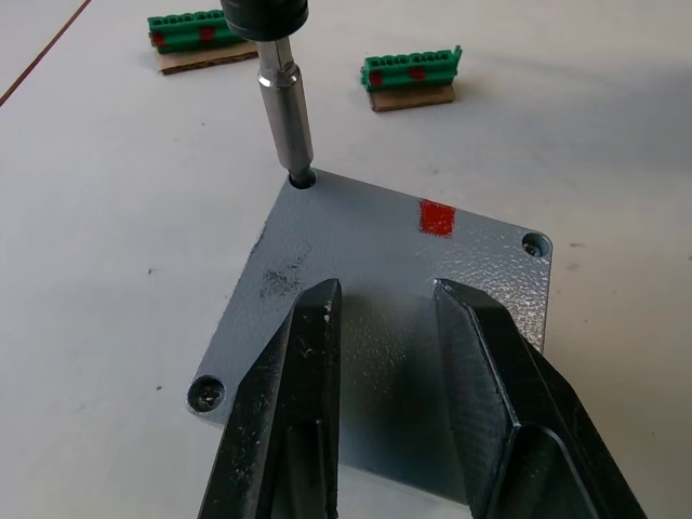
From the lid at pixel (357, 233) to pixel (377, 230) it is 0.5cm.
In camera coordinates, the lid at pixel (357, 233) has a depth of 11.0cm.
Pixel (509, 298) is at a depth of 10.5cm.
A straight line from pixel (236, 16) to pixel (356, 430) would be 8.3cm long.
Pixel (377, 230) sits 11.1cm from the camera.
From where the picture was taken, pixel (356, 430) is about 8.8cm away.
